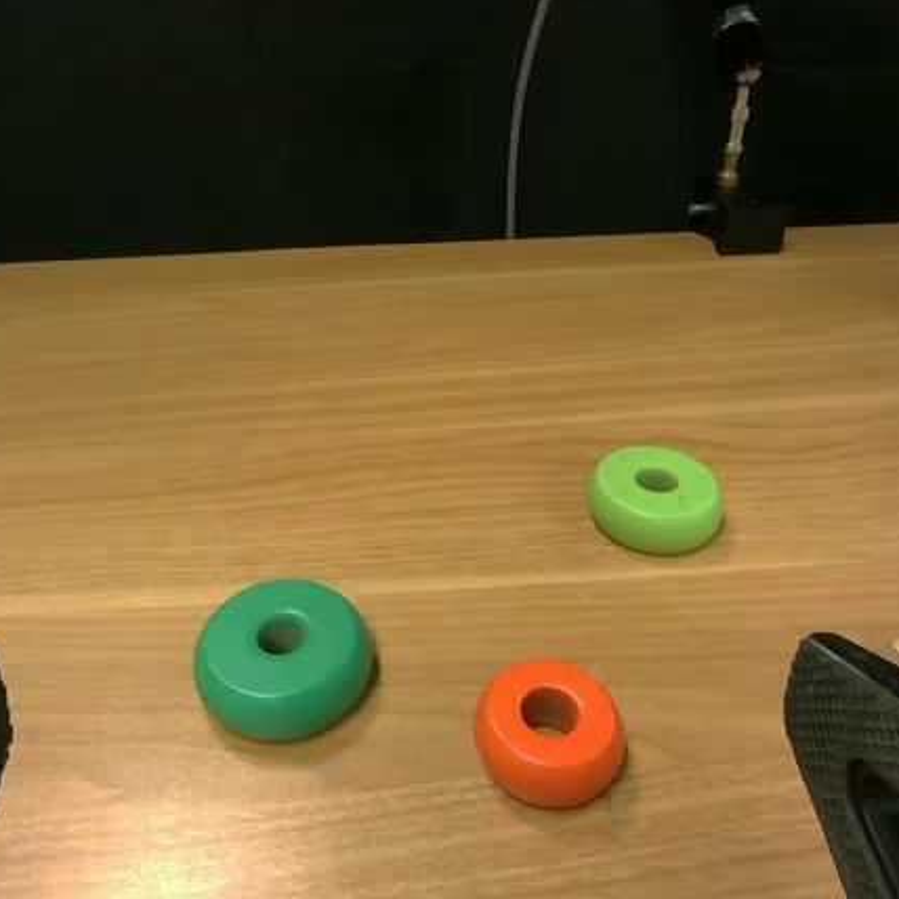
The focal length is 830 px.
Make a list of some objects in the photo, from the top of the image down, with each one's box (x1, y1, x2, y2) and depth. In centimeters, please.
- dark green ring: [193, 580, 372, 741], 25.7 cm
- orange ring: [475, 660, 626, 809], 24.8 cm

